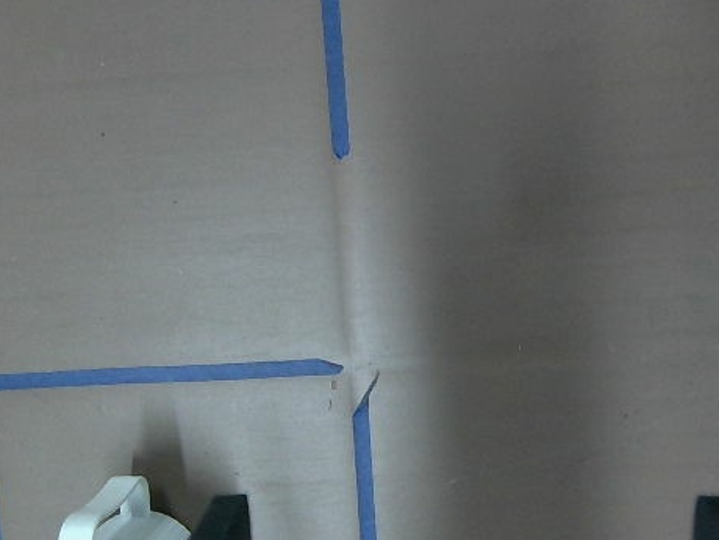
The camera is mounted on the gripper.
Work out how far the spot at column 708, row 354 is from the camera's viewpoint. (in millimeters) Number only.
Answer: 403
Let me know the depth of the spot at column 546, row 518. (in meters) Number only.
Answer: 0.428
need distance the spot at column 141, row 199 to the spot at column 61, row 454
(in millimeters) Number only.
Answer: 166
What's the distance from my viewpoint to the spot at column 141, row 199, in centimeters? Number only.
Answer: 42.7
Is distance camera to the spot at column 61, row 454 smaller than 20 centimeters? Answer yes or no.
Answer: no
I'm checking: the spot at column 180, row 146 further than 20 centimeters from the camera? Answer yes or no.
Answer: yes
